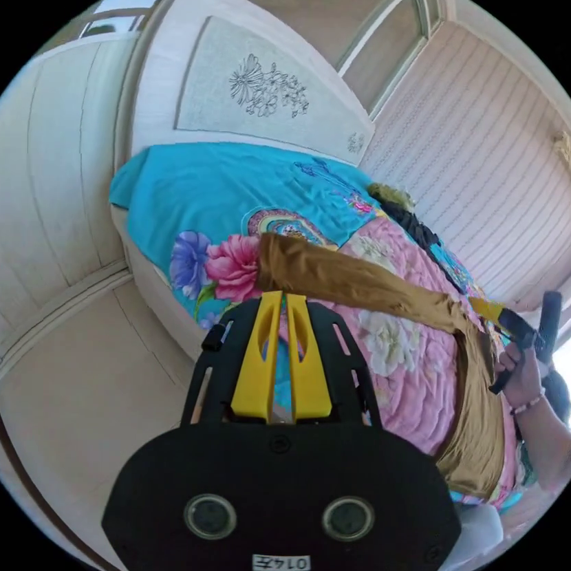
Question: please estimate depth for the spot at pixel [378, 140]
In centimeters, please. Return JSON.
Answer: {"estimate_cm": 164.5}

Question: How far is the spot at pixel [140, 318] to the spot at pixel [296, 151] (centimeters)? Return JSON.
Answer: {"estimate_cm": 132.3}

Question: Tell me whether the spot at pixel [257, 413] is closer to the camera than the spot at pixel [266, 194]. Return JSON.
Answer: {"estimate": true}

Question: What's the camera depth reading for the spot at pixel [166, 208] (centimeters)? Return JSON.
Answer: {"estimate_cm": 38.3}

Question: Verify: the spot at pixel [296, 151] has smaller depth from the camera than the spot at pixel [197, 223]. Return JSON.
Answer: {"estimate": false}

